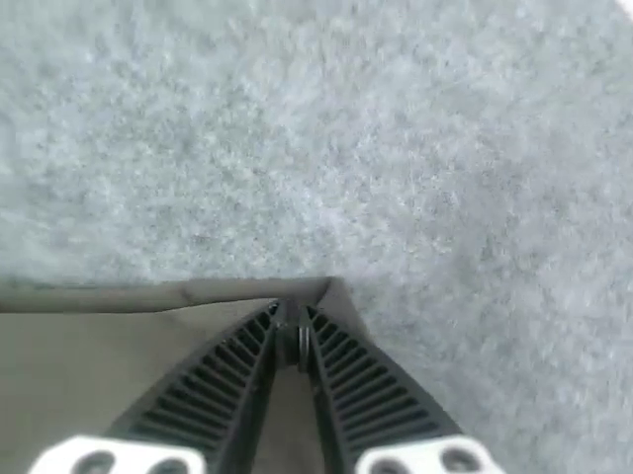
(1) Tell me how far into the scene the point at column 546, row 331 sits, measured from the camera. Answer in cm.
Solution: 17.9 cm or so.
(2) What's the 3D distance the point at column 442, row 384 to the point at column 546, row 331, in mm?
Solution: ~49 mm
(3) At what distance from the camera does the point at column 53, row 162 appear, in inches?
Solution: It's about 5.4 in away.
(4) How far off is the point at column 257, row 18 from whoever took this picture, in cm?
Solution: 15.4 cm, roughly.
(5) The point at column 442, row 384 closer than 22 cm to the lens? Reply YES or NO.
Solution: YES
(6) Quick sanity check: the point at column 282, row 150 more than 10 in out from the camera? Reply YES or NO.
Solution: NO
